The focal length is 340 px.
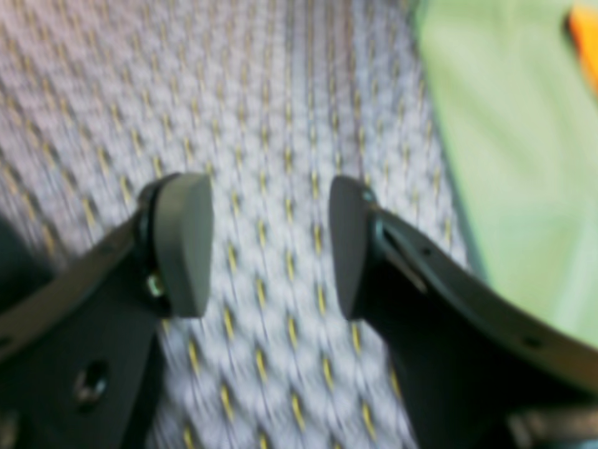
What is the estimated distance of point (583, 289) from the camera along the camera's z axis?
265 mm

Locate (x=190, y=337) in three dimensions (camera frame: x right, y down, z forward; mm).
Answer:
(-63, 65, 194)

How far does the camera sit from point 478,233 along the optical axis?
271mm

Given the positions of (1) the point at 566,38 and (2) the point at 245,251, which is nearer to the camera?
(2) the point at 245,251

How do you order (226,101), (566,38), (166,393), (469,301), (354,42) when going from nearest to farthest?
1. (469,301)
2. (166,393)
3. (226,101)
4. (354,42)
5. (566,38)

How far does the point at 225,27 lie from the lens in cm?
32.7

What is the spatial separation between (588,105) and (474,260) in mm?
273

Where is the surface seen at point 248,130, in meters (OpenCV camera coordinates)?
(-0.042, -0.077, 0.275)

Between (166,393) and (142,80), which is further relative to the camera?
(142,80)

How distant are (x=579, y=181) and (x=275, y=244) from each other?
0.934 ft

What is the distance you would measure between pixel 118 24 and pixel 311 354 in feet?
1.095

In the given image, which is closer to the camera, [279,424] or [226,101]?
[279,424]

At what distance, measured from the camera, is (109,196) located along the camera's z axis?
0.224 meters

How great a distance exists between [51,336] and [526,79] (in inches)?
18.73

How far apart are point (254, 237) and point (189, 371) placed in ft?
0.301

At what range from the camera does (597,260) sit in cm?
28.1

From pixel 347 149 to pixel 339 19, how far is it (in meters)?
0.177

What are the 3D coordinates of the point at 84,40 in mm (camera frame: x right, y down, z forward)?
(-192, -164, 288)

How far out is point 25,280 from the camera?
18.8 cm

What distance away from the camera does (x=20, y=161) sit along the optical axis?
223 millimetres

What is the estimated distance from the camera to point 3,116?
0.773 ft

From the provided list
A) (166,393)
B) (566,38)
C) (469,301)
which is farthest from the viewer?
(566,38)

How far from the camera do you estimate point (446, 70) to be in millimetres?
369
